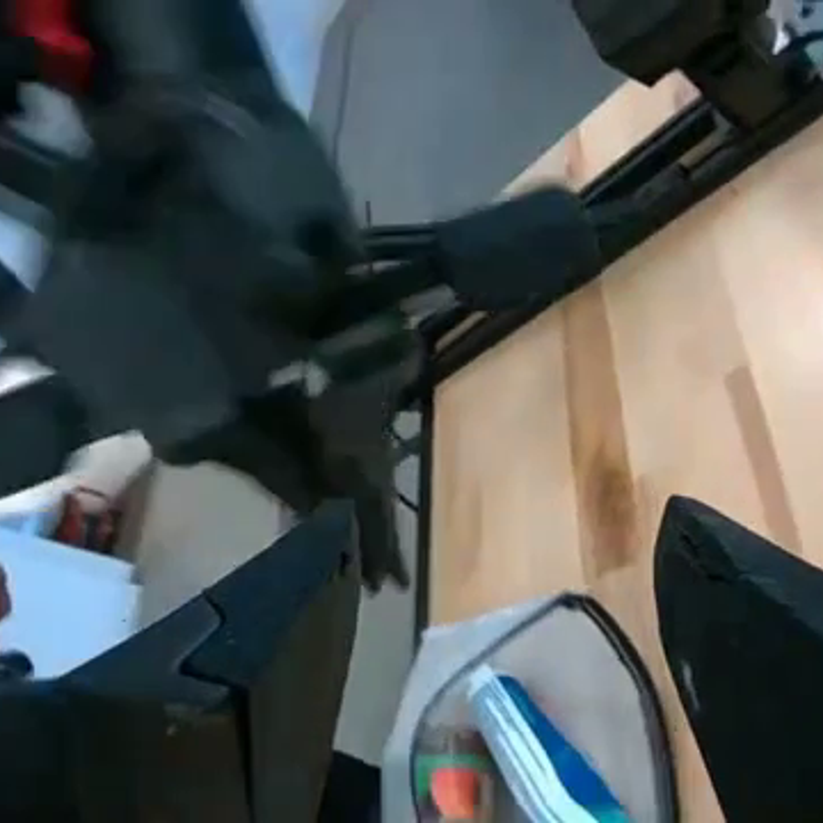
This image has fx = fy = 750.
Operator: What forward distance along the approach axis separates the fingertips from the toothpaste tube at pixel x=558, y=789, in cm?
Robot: 20.3 centimetres
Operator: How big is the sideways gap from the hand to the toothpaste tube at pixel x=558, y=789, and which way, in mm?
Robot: 48 millimetres right
